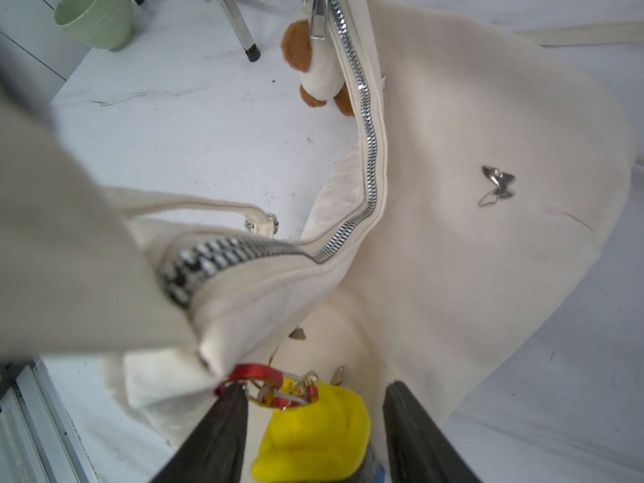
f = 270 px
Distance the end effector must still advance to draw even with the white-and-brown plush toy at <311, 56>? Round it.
Roughly 16 cm ahead of the tips.
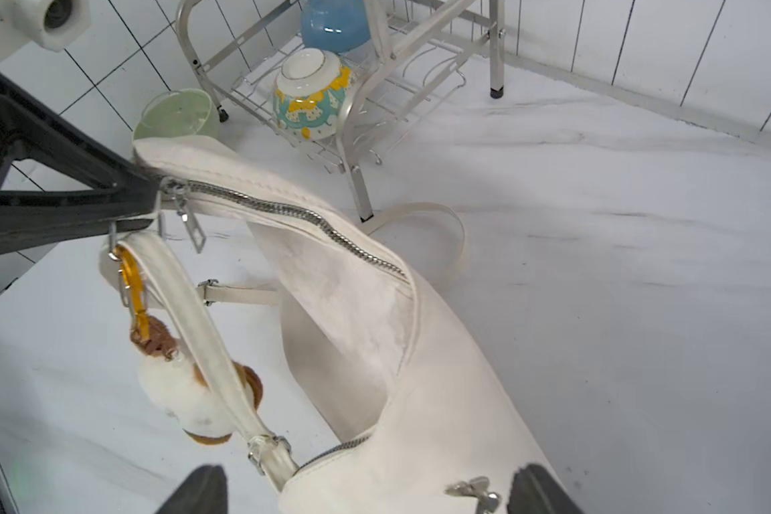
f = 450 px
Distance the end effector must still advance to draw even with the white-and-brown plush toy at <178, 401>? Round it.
Roughly 11 cm ahead of the tips.
